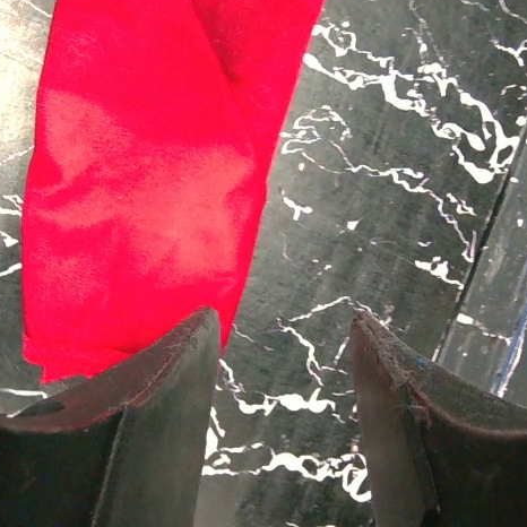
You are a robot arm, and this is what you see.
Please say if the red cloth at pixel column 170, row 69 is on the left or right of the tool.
Left
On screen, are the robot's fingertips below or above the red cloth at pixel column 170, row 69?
Below
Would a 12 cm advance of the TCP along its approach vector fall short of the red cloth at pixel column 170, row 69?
No
